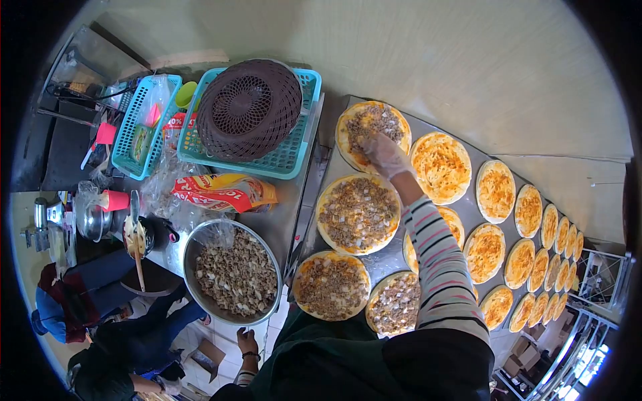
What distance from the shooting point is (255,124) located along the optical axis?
0.329 metres

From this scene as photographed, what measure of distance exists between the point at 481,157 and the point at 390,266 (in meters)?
0.451

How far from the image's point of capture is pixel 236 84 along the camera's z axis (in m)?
0.314

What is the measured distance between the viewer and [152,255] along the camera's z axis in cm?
45.3

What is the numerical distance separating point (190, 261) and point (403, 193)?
531 mm

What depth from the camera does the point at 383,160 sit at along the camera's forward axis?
0.405m

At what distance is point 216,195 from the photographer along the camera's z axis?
230mm

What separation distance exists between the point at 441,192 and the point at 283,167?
41.8 cm

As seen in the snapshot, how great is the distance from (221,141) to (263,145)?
84mm

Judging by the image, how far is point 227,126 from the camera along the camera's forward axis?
0.328 meters

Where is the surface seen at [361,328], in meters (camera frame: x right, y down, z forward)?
(0.101, 0.332, 0.497)

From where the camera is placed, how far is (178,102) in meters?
0.399

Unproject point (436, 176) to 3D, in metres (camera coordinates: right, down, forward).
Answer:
(0.299, -0.087, 0.488)

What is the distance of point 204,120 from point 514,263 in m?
1.006

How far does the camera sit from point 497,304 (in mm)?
485

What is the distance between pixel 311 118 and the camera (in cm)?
36.7

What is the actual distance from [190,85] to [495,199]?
945 millimetres

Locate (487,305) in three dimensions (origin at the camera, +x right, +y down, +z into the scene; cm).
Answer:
(56.5, 33.6, 48.8)
